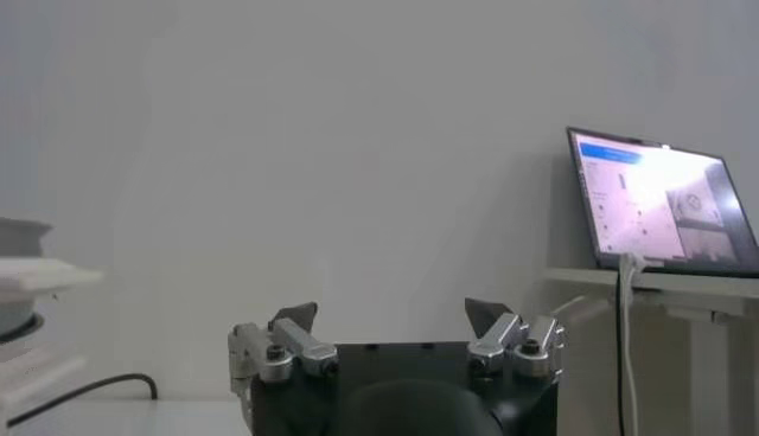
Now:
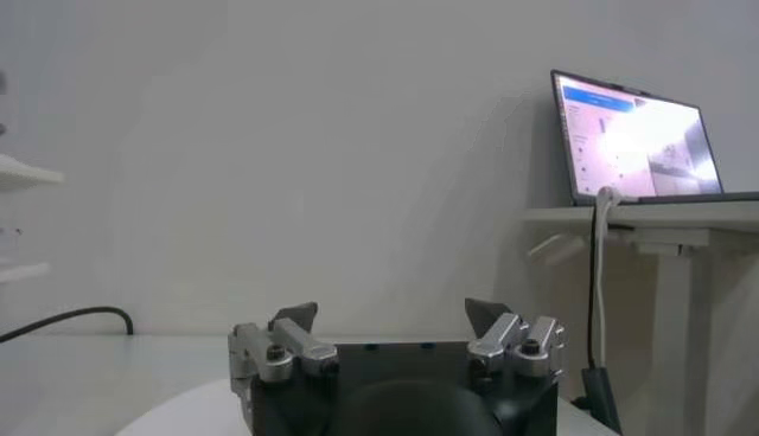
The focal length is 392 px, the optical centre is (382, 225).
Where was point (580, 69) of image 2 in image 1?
[594, 125]
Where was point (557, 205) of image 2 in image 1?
[580, 265]
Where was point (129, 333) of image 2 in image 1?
[154, 398]
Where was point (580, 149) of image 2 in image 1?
[601, 207]
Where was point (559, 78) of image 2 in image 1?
[575, 135]
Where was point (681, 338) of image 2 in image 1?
[723, 412]
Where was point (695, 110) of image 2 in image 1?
[719, 162]
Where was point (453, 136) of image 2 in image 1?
[471, 196]
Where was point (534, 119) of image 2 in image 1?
[552, 175]
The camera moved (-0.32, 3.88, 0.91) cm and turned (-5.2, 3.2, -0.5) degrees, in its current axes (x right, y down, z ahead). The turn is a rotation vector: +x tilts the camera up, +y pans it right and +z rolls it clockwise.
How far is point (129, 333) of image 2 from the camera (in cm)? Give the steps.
Match in image 1: (154, 398)
Lens distortion: small
Without the rotation = (154, 398) rotated by (5.2, -3.2, 0.5) degrees = (131, 360)
Shift in y = 360 - 333 = 27 px
Pixels from centre = 360 - 225 = 135 px
Depth = (focal length * move down - pixels from centre * move ahead) / shift = (392 * 3.88 - 135 * 0.91) / 27 = (1520.96 - 122.85) / 27 = 1398.11 / 27 = 51.8 cm
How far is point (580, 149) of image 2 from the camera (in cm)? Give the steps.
Match in image 1: (601, 207)
Lens distortion: small
Without the rotation = (601, 207) rotated by (5.2, -3.2, 0.5) degrees = (575, 174)
Shift in y = 174 - 149 = 25 px
Pixels from centre = 174 - 225 = -51 px
Depth = (focal length * move down - pixels from centre * move ahead) / shift = (392 * 3.88 - (-51) * 0.91) / 25 = (1520.96 - (-46.41)) / 25 = 1567.37 / 25 = 62.7 cm
